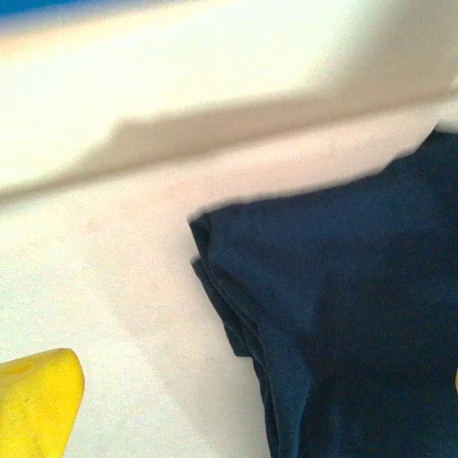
distance gripper fingertips→the shirt at (385, 315)? Answer: The gap is 16.3 centimetres.
